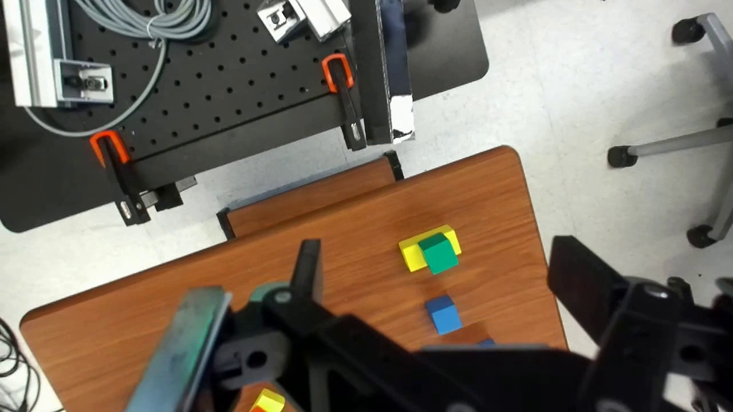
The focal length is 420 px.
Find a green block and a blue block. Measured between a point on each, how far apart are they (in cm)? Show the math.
Green block: pixel (436, 248), depth ≈ 43.1 cm
Blue block: pixel (441, 308), depth ≈ 48.2 cm
Offset across the image ≈ 7.5 cm
Depth offset = 48.2 − 43.1 = 5.1 cm
Distance = √(offset across the image² + depth offset²) = √(7.5² + 5.1²) = 9.1 cm
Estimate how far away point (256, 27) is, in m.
0.467
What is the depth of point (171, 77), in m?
0.471
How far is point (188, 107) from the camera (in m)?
0.483
